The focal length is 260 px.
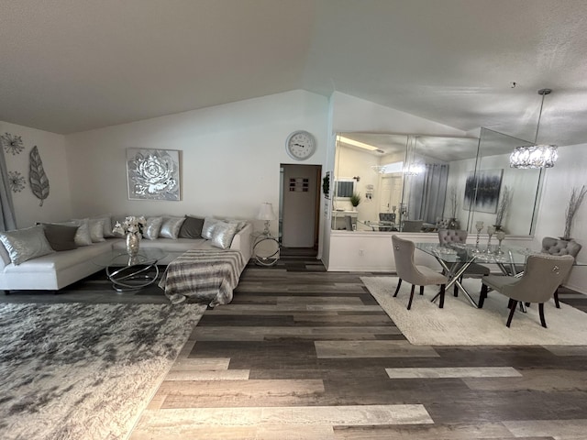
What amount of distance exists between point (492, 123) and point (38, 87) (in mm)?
6548

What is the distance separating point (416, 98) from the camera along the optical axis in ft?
13.2

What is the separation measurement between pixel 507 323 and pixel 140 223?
4893mm

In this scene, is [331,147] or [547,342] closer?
[547,342]

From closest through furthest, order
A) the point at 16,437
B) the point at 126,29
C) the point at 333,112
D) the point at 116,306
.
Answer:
the point at 16,437, the point at 126,29, the point at 116,306, the point at 333,112

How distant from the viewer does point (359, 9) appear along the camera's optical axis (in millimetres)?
2424

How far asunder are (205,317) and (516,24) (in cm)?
403

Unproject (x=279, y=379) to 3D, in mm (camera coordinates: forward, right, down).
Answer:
(2062, -114, 1288)

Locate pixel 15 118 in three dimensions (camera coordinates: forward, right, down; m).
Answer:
(3.84, -4.17, -1.52)

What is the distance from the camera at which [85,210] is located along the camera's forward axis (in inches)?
204

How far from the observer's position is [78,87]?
3.35 metres

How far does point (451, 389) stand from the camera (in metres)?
2.03

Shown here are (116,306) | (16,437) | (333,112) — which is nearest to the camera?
(16,437)

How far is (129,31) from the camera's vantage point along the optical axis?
99.1 inches

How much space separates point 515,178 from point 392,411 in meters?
5.02

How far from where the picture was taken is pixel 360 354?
2.41 m

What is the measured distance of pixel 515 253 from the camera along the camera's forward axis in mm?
3525

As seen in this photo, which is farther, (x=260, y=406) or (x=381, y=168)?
(x=381, y=168)

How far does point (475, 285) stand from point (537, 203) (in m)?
2.24

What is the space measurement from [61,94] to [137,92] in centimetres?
89

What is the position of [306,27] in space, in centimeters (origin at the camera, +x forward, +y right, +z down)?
(294, 15, -220)

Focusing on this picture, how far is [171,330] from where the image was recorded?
268 centimetres
